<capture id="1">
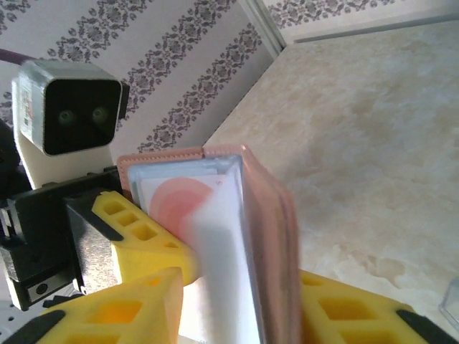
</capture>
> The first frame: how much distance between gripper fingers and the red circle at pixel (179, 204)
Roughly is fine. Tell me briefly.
Close to 2 inches.
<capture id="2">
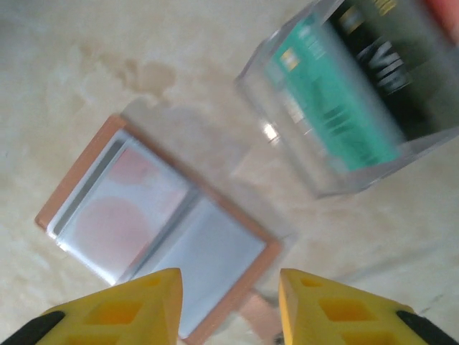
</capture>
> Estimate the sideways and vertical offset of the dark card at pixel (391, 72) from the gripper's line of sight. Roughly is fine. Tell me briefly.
The move is 4 inches to the right and 2 inches up.
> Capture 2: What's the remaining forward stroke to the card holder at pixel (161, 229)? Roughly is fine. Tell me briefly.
About 4 inches, forward only.
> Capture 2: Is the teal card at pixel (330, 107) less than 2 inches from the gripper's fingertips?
no
